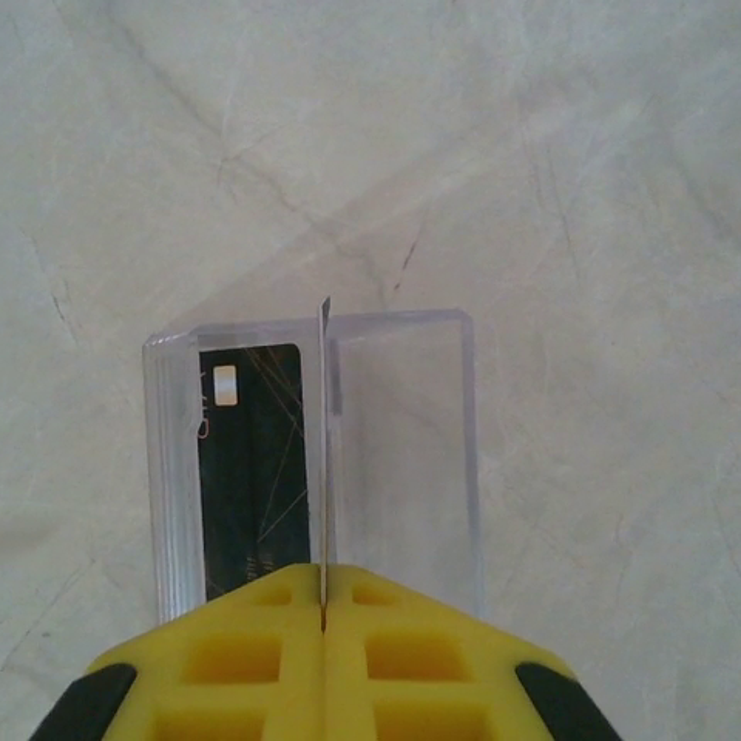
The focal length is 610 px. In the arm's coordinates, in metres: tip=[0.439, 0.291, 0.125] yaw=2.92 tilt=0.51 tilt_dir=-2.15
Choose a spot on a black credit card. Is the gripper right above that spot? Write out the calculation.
Black credit card: at (250, 436)
Going straight down, the gripper lands at: (267, 500)
Error right in the picture ~ -0.004 m
Error up in the picture ~ 0.019 m
Picture right, in the arm's axes = (cos(yaw), sin(yaw)) = (cos(2.92), sin(2.92)) = (-0.976, 0.220)
Picture up, in the arm's axes = (-sin(yaw), cos(yaw)) = (-0.220, -0.976)
Move = error right * picture right + error up * picture up = -0.004 * (-0.976, 0.220) + 0.019 * (-0.220, -0.976) = (0.000, -0.019) m
Goal = tip + move = (0.439, 0.291) + (0.000, -0.019) = (0.439, 0.272) m
Length of the move = sqrt(0.000**2 + (-0.019)**2) = 0.019 m
Lined up (within 0.02 m)? 0.019 < 0.02, so yes
